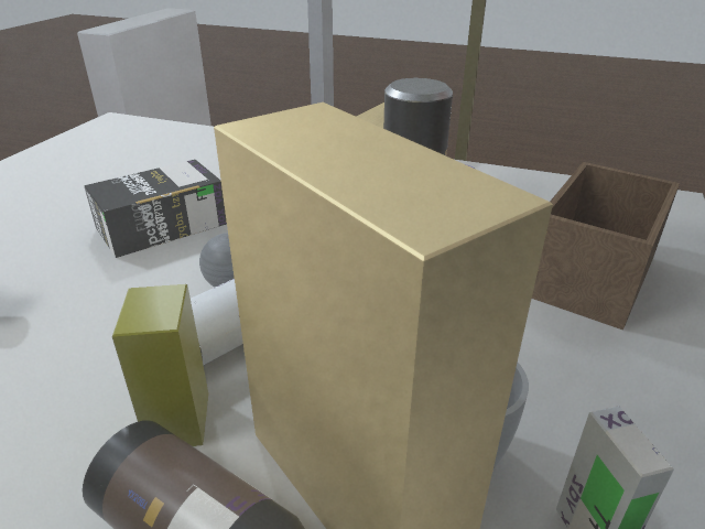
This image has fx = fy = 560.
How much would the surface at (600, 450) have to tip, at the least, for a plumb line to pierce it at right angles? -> approximately 90 deg
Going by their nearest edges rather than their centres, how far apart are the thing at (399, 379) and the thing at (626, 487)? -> approximately 5 cm
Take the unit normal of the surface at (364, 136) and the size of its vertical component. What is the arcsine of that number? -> approximately 90 deg
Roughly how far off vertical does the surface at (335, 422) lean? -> approximately 0 deg
